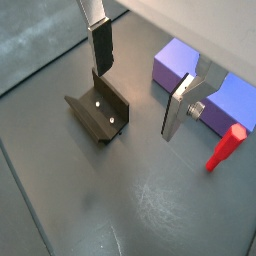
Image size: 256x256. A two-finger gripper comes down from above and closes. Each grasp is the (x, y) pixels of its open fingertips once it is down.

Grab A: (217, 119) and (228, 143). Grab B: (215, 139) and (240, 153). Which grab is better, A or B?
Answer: B

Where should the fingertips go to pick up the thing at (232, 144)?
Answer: [[216, 132], [240, 157]]

